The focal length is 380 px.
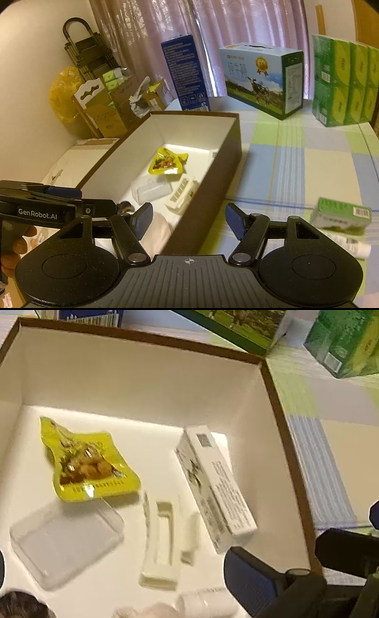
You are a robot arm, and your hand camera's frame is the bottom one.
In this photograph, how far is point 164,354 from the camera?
356 millimetres

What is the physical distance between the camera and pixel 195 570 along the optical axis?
337 millimetres

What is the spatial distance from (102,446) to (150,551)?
127 mm

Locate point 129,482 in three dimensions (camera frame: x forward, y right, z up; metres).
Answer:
(0.339, -0.053, -0.016)

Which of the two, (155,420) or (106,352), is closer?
(106,352)

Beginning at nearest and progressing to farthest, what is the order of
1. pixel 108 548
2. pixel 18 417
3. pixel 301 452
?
1. pixel 108 548
2. pixel 18 417
3. pixel 301 452

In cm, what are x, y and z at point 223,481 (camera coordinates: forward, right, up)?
(35.8, 3.2, -1.6)

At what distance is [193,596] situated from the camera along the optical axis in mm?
298

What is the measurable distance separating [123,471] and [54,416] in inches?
4.55

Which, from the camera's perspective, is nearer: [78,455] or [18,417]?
[78,455]

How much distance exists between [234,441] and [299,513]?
16.8 centimetres

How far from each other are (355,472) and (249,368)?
22.5cm

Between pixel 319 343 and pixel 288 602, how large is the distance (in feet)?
2.03

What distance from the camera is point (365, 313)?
52.5 cm

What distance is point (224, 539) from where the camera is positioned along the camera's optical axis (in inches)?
13.35

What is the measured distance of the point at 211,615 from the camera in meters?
0.30

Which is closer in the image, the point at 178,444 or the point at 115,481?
the point at 115,481

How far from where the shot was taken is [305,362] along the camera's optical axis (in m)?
0.62

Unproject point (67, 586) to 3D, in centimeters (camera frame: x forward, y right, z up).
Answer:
(29.3, -9.7, -10.1)

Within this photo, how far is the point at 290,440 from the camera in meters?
0.30

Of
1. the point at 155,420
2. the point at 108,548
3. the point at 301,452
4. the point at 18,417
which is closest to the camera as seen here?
the point at 108,548

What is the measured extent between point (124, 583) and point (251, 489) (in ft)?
0.48

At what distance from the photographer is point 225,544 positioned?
344 millimetres
